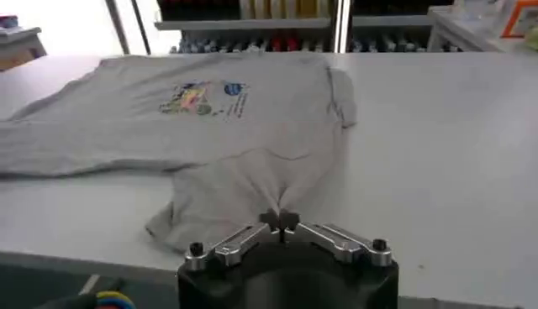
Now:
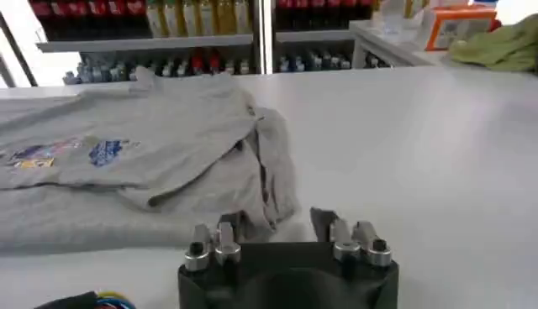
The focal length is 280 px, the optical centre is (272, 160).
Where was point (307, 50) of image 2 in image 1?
[382, 36]
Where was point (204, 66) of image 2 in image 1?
[282, 47]
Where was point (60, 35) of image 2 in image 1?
[171, 16]
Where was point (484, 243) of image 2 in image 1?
[472, 173]
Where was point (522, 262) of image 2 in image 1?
[494, 184]
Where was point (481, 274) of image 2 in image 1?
[460, 186]
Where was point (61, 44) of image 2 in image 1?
[171, 23]
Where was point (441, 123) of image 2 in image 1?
[480, 99]
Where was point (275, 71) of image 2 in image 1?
[349, 52]
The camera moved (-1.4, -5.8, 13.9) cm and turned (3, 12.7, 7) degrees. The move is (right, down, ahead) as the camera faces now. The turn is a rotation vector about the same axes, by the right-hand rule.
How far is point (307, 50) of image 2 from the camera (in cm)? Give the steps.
In image 1: (382, 36)
Lens distortion: small
Corrected for the turn = (382, 36) rotated by (-3, -12.7, -7) degrees = (300, 51)
Parallax in x = 300 − 307 = -7 px, too small to triangulate
Depth by eye ≈ 142.0 cm
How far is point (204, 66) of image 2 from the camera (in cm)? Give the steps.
In image 1: (282, 47)
Lens distortion: small
Corrected for the turn = (282, 47) rotated by (-3, -12.7, -7) degrees = (207, 65)
Parallax in x = 207 − 204 = 3 px, too small to triangulate
Depth by eye ≈ 127.7 cm
